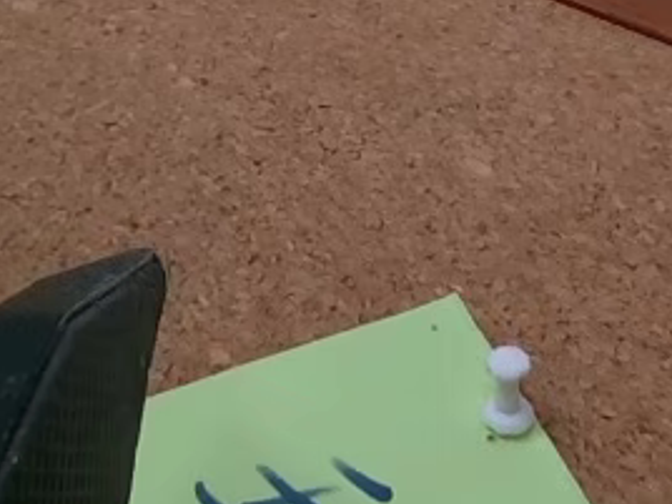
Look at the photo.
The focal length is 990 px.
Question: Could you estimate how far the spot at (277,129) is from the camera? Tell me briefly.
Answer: It's roughly 0.198 metres from the lens.

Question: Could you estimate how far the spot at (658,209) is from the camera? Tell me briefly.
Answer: It's roughly 0.179 metres from the lens.

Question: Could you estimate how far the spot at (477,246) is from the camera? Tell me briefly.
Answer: It's roughly 0.173 metres from the lens.

